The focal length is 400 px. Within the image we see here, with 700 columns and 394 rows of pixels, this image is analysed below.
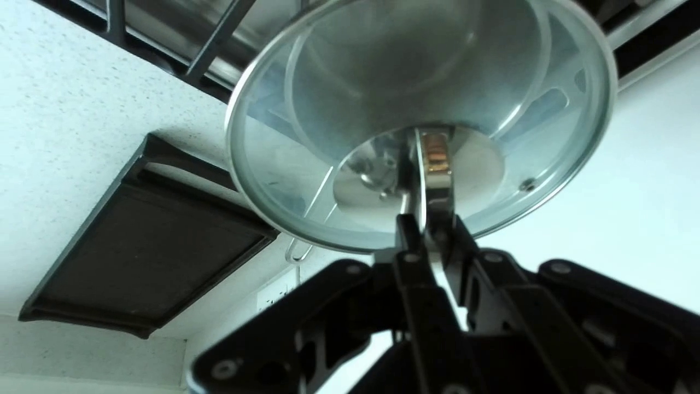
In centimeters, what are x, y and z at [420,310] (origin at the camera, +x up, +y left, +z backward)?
(-2.6, -1.6, -9.5)

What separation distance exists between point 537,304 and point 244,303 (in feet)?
2.474

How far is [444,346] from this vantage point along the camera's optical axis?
0.266 feet

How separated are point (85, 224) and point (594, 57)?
602mm

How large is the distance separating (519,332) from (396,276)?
3.7cm

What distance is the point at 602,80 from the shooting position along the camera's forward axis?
0.531 ft

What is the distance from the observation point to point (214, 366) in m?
0.083

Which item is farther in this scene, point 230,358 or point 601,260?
point 601,260

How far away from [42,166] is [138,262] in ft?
0.663

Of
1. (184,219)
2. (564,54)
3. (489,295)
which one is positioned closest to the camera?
(489,295)

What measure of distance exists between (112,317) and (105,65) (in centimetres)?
52.9

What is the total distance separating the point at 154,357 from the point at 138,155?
0.609m

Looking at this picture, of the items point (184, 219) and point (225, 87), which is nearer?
point (225, 87)

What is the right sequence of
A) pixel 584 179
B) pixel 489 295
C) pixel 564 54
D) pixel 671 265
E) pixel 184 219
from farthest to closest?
1. pixel 184 219
2. pixel 584 179
3. pixel 671 265
4. pixel 564 54
5. pixel 489 295

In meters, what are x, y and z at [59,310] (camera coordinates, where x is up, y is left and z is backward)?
(-0.190, 0.496, -0.678)

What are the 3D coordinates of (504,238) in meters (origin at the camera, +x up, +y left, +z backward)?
(-0.048, -0.181, -0.480)

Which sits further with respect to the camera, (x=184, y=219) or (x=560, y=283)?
(x=184, y=219)

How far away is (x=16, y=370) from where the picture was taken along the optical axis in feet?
2.295

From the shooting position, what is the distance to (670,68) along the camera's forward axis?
38.1cm

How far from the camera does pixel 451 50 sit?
0.155 m

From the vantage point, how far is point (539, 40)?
6.06 inches

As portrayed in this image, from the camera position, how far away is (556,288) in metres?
0.115

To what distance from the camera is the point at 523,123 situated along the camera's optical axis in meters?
0.180
